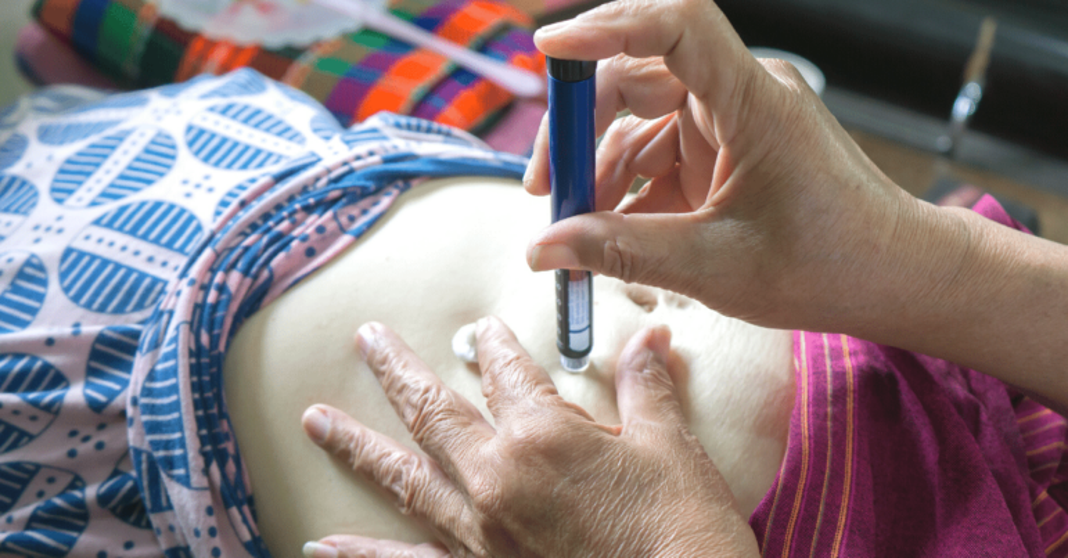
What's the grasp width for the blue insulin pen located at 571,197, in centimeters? Looks like 1.8 cm.
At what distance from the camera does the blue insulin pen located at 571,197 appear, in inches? Its depth is about 15.9 in.
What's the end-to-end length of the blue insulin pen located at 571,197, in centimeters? Roughly 14.0 cm.
